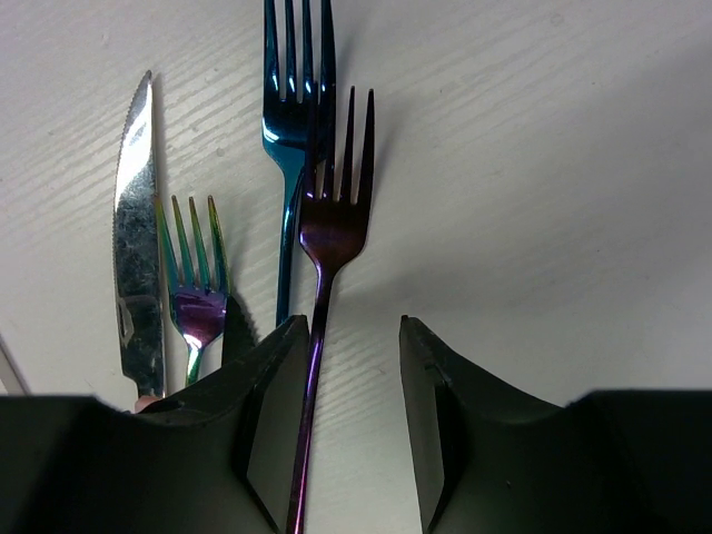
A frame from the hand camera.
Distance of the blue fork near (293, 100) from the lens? 13.9 centimetres
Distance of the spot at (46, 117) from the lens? 15.0 centimetres
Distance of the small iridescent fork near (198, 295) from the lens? 16.1 centimetres
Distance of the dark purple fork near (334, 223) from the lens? 14.9 centimetres
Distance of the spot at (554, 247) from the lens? 14.8 centimetres
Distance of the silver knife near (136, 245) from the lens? 15.8 centimetres
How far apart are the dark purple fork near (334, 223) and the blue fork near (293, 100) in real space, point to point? 4.1 centimetres
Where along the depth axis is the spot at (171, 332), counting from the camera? 16.8 centimetres
